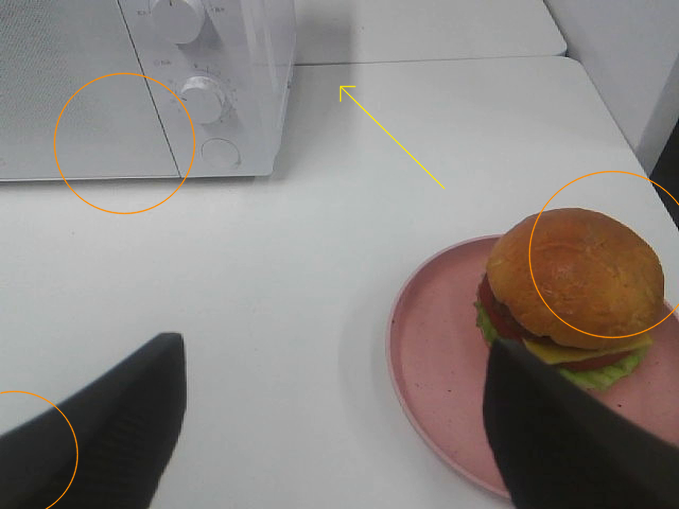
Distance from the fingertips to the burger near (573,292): 9.4 inches.
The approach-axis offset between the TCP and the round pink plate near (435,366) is 8.6 inches.
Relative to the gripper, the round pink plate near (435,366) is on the right.
